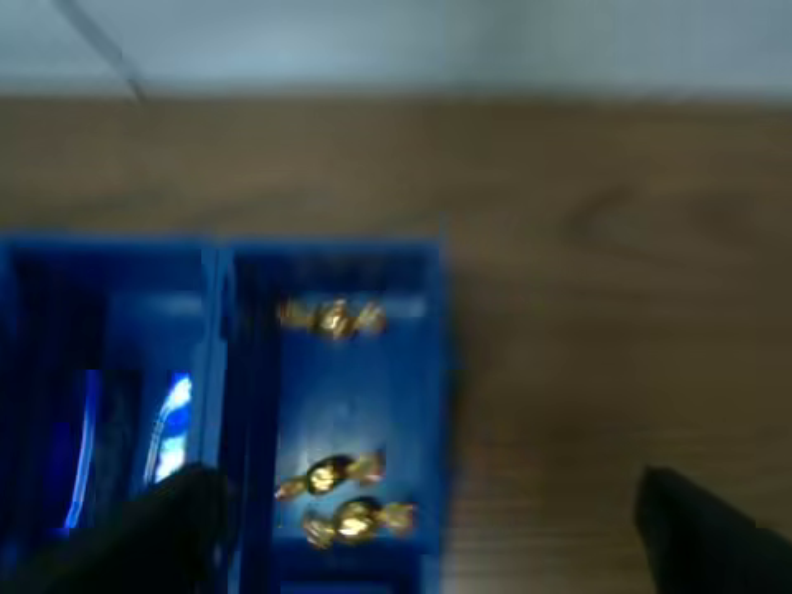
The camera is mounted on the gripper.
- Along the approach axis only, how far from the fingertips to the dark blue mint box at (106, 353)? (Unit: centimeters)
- 17.3 cm
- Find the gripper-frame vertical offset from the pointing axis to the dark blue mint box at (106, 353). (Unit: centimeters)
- 9.4 cm down
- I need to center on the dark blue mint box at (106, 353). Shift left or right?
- Left
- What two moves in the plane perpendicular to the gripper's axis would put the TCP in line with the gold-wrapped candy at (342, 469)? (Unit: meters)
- 0.054 m left, then 0.145 m down
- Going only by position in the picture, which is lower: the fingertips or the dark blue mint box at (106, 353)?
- The fingertips
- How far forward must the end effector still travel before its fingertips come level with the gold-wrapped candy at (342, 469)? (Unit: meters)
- 0.141 m
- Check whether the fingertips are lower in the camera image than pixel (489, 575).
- No
